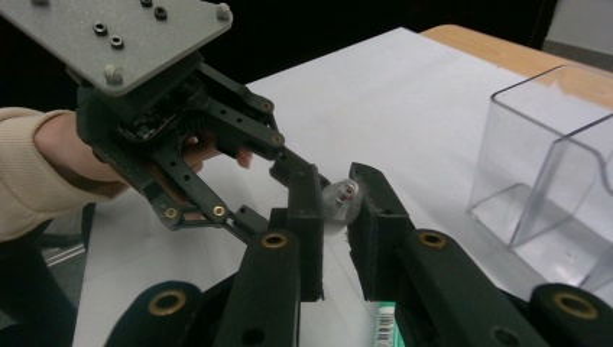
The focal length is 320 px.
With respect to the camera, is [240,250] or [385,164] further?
[385,164]

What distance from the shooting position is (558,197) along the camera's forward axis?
16.0 centimetres

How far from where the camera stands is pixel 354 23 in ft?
3.30

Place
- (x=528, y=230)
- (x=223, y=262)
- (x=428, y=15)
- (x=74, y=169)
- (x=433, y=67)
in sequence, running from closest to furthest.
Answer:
(x=528, y=230)
(x=74, y=169)
(x=223, y=262)
(x=433, y=67)
(x=428, y=15)

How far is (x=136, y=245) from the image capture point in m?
0.28

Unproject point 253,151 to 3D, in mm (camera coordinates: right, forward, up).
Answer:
(-31, 190, 13)

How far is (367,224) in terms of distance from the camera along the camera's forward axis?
0.08m

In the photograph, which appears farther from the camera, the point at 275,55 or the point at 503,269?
the point at 275,55

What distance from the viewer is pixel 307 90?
430 millimetres

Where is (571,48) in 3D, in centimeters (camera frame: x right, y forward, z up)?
(122.5, 143.9, 57.4)

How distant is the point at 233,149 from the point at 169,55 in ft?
0.24

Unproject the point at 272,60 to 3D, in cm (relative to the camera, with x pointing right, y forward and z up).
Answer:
(-9.6, 89.9, 32.3)

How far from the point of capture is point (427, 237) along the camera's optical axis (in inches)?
2.85

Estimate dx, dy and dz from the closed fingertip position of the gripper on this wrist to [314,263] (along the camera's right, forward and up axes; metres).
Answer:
(-0.007, -0.036, -0.016)

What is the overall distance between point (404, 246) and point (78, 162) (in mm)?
221

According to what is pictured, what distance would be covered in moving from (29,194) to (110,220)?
0.346 feet

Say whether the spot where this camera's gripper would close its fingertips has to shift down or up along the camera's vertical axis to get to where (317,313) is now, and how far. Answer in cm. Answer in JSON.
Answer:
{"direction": "down", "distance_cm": 8.7}

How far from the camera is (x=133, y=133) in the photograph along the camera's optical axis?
157 mm

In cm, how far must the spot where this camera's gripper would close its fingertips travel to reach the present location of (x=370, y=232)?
3.5

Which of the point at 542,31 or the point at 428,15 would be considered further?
the point at 542,31

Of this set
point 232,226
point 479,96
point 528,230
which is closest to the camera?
point 232,226

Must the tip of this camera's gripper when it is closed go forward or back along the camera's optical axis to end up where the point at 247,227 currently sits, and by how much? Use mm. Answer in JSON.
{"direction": "forward", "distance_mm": 45}

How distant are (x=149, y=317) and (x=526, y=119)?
18.3 cm

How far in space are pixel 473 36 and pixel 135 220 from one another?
54.5 cm

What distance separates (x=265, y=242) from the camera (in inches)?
2.72

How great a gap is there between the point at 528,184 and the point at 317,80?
12.75 inches

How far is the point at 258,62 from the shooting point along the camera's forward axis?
2.877 feet
